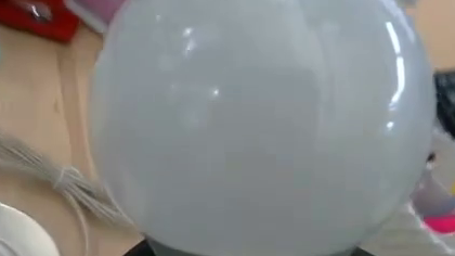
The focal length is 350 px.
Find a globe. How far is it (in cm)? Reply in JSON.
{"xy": [261, 111], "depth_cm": 5.3}
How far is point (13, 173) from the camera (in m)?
0.275
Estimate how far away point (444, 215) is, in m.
0.291
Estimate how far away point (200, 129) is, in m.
0.055
